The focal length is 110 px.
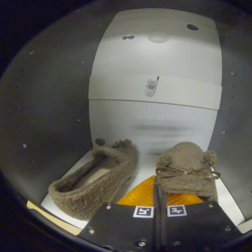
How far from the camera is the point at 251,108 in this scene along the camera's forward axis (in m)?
0.096

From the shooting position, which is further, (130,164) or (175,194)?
(130,164)

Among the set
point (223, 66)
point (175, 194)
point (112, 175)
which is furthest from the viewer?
point (223, 66)

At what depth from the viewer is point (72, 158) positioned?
0.780 feet

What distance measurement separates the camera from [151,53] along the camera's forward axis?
222 mm

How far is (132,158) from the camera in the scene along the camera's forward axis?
200 mm

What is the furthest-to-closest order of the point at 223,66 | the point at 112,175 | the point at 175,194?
1. the point at 223,66
2. the point at 112,175
3. the point at 175,194

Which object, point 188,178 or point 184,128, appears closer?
point 188,178

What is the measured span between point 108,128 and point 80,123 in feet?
0.239

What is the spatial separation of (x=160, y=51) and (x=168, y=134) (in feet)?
0.799

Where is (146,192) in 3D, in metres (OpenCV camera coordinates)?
(0.015, 0.073, 0.092)

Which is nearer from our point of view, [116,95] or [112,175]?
[112,175]

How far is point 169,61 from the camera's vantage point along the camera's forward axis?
0.707 feet

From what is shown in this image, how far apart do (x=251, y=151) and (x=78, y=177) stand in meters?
0.274

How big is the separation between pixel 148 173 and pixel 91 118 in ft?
0.706

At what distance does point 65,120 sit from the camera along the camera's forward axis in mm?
220

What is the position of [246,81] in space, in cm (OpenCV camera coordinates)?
(19.9, -9.9, 10.0)

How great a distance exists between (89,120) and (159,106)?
189mm

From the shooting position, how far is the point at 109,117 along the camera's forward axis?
0.290m

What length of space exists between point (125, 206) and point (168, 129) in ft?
0.759

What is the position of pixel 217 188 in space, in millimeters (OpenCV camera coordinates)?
(159, 138, 132)

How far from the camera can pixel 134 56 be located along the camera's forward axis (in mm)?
234

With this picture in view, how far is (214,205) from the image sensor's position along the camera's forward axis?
4.2 centimetres
